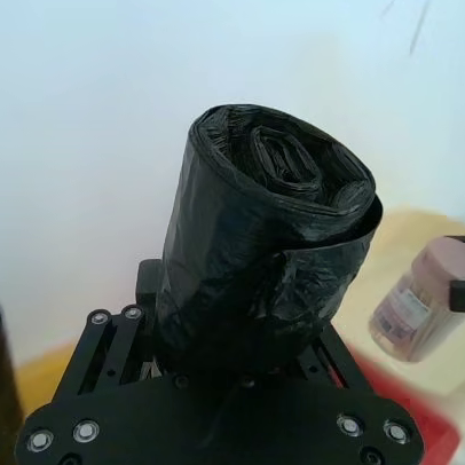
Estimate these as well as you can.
What would you say the width of the garbage bag at 277,210 is, in cm? Reply in plain English.
Answer:
My estimate is 4.8 centimeters.
From the camera's point of view, is the pink-lidded jar or the garbage bag at 277,210 farther away? Reply in plain English.
Answer:
The pink-lidded jar is deeper.
Whats the length of the garbage bag at 277,210
Give it in cm. Reply in plain English.
Answer:
Somewhere around 7.0 centimeters.
